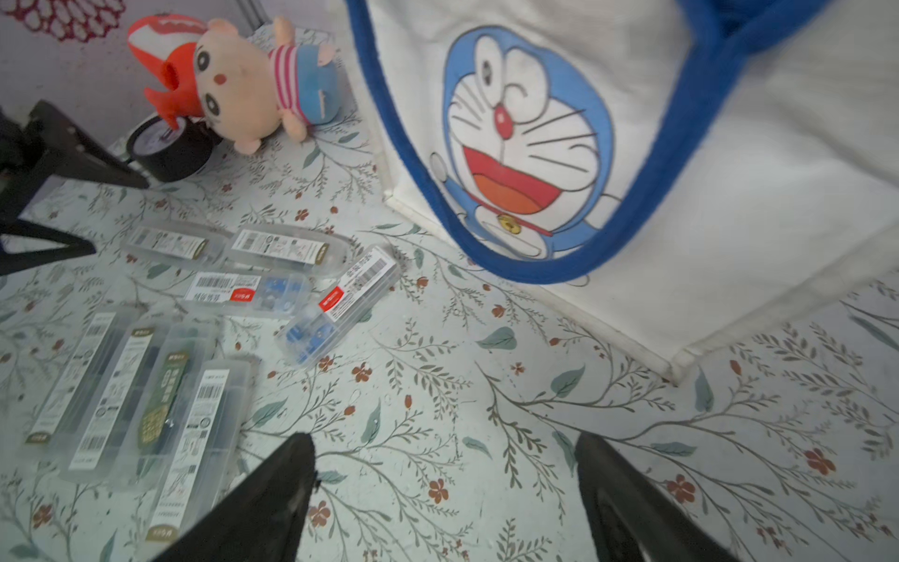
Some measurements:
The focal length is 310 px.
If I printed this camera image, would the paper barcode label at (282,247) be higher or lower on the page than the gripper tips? higher
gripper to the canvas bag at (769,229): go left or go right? right
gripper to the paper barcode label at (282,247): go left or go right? left
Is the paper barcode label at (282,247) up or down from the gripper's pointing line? down
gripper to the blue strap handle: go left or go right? right
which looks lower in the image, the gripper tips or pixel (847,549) pixel (847,549)
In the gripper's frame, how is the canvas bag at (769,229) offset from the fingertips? right: 0.137 m, then up: 0.044 m, then forward: 0.066 m
